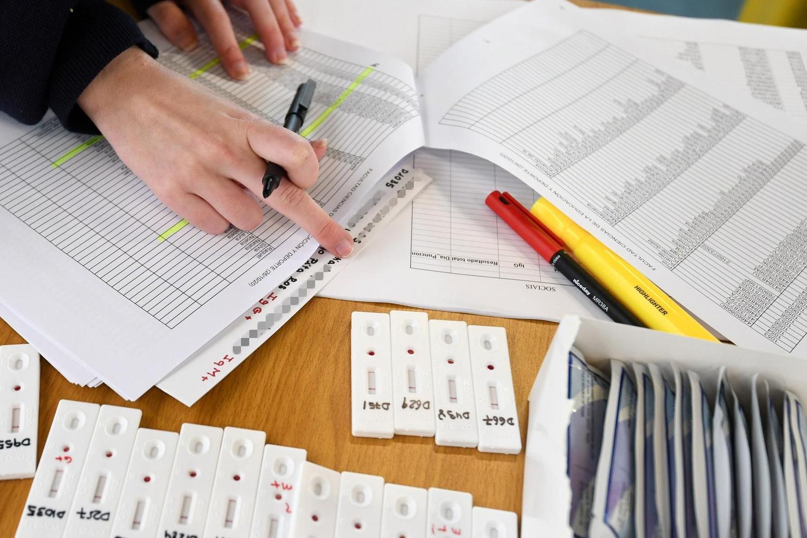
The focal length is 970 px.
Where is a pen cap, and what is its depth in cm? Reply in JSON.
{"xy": [524, 224], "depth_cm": 51.7}
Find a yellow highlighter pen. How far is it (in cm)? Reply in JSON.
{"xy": [619, 276], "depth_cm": 48.8}
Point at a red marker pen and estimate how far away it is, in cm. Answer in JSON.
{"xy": [556, 255], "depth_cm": 50.3}
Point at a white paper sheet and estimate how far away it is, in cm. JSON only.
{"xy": [111, 223], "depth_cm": 51.4}
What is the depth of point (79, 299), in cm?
47.6
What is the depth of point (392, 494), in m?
0.419
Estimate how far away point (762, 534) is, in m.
0.369
